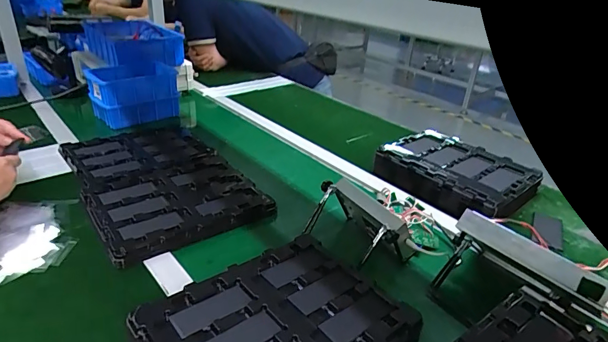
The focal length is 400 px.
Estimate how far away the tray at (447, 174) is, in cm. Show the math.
Edge pixels: (379, 146), (523, 205)
True size ≈ 33.0 cm
Apparent size = √((523 − 379)² + (205 − 146)²) = 156 px
Depth = focal length × true size / apparent size = 400 × 33.0 / 156 = 84.6 cm
